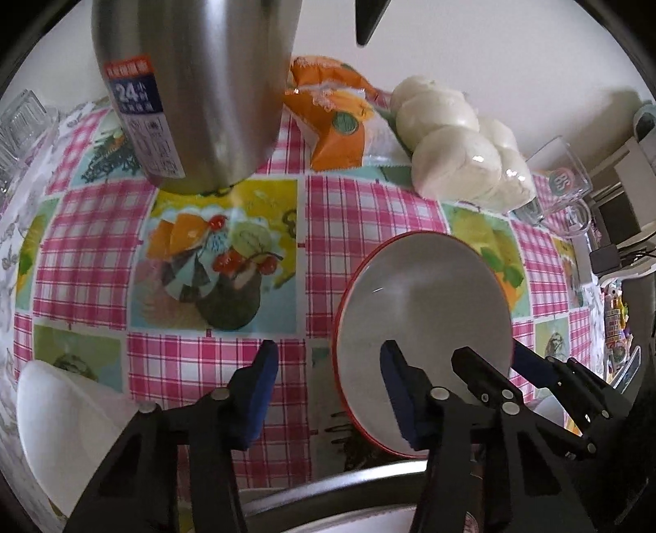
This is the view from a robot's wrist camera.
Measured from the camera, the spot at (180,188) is 15.1 cm away.
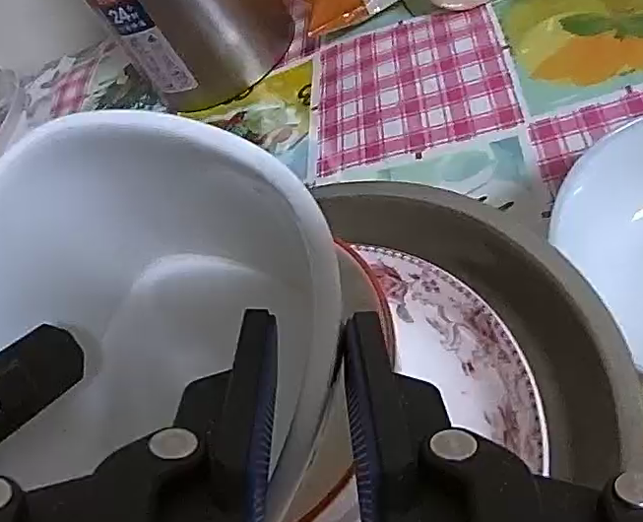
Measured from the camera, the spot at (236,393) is 9.5 cm away.
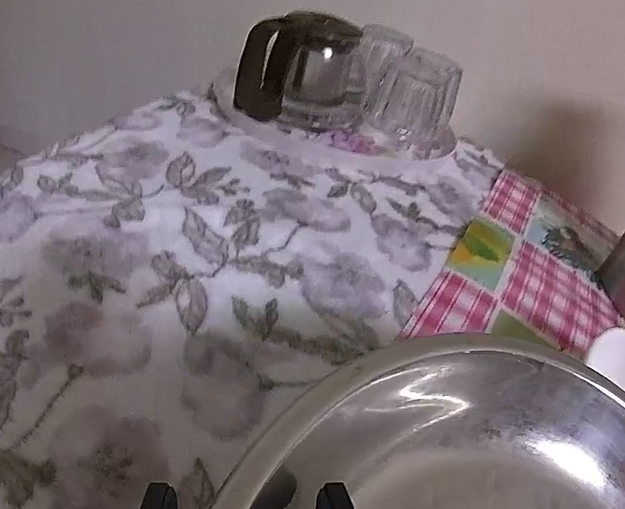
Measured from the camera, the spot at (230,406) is 22.7 cm away.
